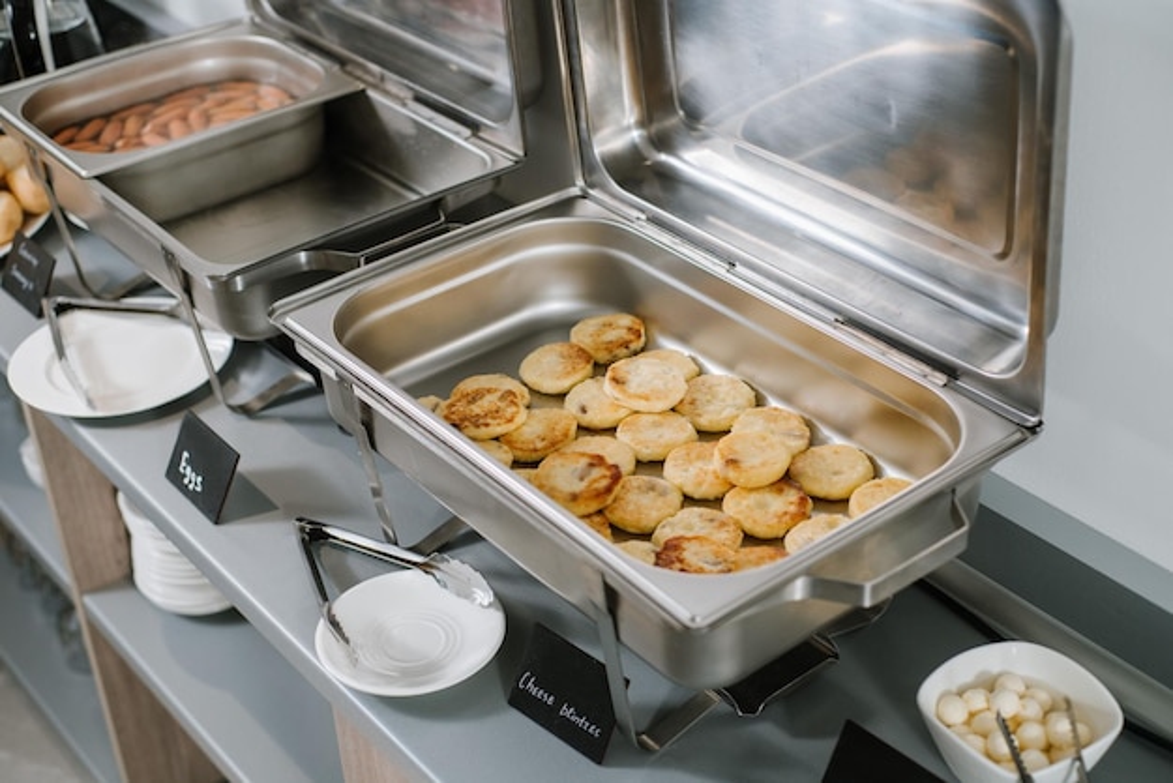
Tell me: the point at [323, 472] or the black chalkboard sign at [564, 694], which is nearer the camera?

black chalkboard sign at [564, 694]

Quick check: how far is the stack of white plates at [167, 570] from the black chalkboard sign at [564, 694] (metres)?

0.64

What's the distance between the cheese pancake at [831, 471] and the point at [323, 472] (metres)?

0.47

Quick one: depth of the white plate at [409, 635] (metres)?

1.62

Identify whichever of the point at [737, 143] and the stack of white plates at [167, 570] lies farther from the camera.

stack of white plates at [167, 570]

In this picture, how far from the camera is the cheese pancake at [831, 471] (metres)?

1.59

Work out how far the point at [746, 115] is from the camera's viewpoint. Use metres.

1.71

